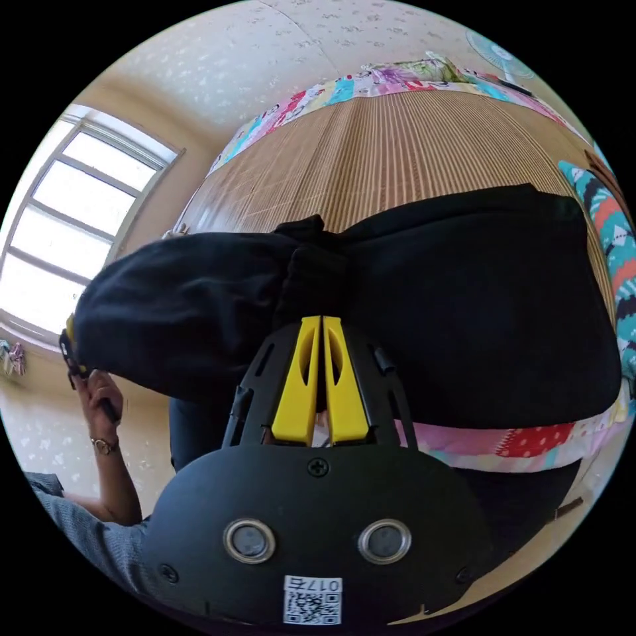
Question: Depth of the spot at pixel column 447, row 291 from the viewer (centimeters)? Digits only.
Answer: 13

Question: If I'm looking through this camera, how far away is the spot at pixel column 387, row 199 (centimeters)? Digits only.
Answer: 22

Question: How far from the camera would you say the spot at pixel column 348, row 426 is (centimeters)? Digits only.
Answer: 6

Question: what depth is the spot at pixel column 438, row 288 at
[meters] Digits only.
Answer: 0.13

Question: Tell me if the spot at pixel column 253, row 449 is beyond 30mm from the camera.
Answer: Yes.

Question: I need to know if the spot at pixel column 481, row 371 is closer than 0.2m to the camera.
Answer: Yes.

